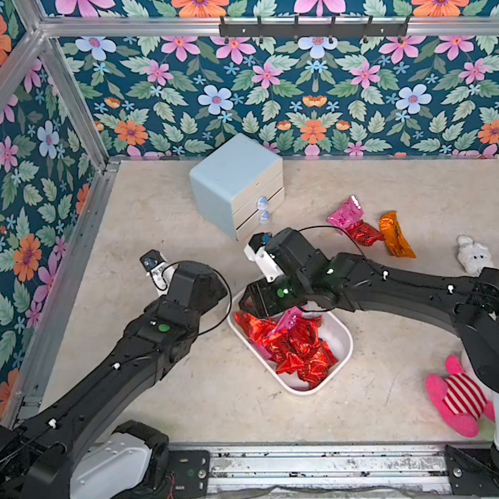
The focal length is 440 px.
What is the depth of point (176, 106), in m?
1.130
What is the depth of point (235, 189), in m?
0.953
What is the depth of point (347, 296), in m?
0.641
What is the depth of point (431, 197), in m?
1.147
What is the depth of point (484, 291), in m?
0.532
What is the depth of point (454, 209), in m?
1.131
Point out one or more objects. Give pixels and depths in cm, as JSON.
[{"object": "pale blue mini drawer cabinet", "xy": [240, 183], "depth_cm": 96.9}]
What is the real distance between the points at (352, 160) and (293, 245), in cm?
59.7
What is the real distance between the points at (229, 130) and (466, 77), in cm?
61.5
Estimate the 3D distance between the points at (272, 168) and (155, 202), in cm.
34.0
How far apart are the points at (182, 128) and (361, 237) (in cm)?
55.5
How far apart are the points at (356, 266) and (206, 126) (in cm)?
68.8
